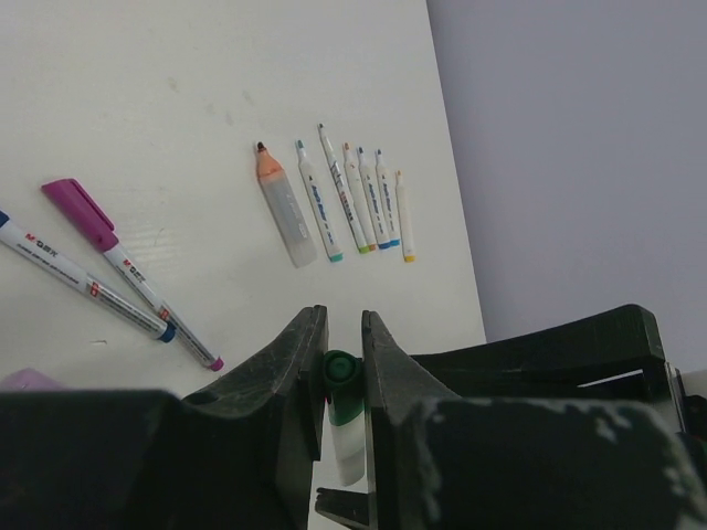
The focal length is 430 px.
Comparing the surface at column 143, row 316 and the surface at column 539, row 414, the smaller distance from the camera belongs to the surface at column 539, row 414.
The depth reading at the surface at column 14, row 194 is 20.2 cm.
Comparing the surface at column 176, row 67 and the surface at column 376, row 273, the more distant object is the surface at column 376, row 273.
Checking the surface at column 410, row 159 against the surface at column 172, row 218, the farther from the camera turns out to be the surface at column 410, row 159.
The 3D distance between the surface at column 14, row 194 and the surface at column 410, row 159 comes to 44.4 cm.
